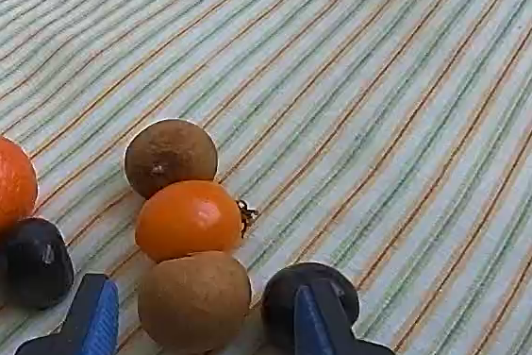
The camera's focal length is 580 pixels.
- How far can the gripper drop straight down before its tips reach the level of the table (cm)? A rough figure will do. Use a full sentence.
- The tool tip's height over the table is 2 centimeters.
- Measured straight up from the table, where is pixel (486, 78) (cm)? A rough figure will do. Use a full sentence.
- Pixel (486, 78) is 0 centimeters above the table.
